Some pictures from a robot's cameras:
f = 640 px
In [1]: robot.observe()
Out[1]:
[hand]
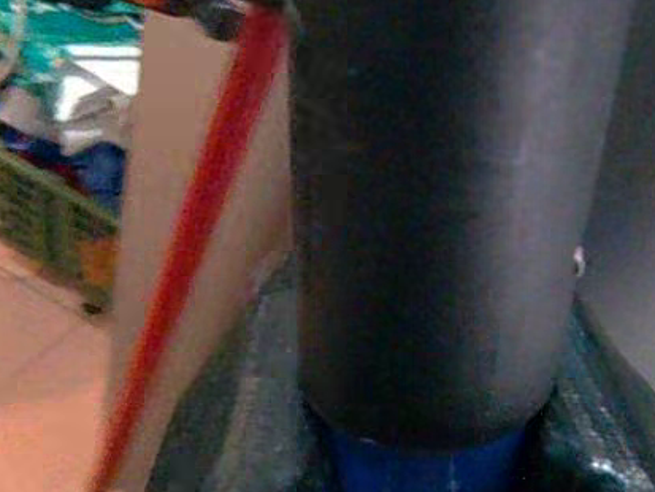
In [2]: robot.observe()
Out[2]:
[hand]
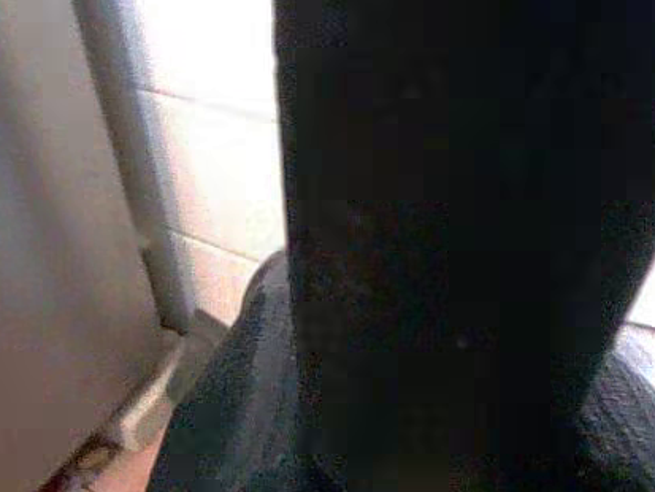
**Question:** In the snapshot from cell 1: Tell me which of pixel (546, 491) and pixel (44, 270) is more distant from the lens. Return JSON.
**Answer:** {"answer": "pixel (44, 270)"}

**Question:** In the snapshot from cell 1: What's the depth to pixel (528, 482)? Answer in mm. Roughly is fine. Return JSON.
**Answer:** {"answer_mm": 63}

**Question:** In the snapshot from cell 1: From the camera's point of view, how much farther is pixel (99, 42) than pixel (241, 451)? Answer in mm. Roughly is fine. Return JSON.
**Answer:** {"answer_mm": 712}

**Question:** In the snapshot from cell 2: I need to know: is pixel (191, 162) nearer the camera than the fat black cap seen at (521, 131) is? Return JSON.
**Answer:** {"answer": false}

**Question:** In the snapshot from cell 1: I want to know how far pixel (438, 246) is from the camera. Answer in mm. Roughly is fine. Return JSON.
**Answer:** {"answer_mm": 51}

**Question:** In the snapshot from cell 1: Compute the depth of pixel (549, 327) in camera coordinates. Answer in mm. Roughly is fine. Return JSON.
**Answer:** {"answer_mm": 58}

